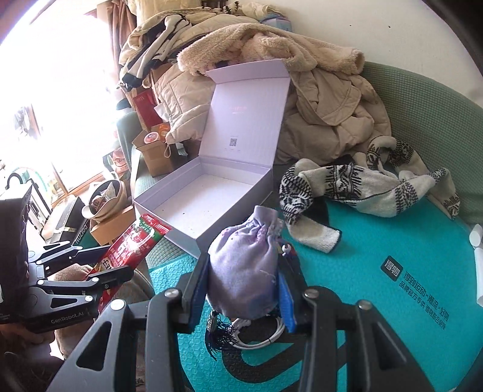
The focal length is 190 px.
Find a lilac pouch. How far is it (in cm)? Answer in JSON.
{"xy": [242, 282], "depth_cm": 9.7}
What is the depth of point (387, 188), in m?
0.27
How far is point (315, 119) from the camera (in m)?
0.43
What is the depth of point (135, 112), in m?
0.99
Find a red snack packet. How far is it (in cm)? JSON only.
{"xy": [145, 233], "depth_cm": 19.4}
